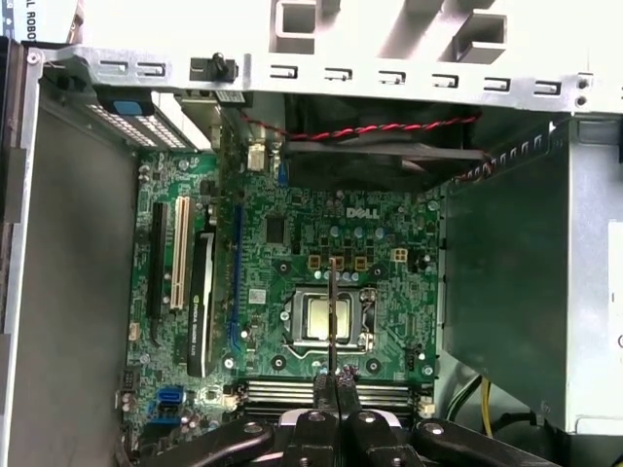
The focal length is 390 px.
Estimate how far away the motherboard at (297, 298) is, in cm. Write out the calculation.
Actual size ≈ 24.3 cm
Endpoints: (131, 294), (437, 302)
Size in the image = sqrt((437 - 131)^2 + (302 - 294)^2) = 306 px
Depth = focal length * actual size / size in the image = 390 * 24.3 / 306 = 31.0 cm
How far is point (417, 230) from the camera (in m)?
0.313
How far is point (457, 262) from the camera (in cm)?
29.6
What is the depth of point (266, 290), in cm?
30.7
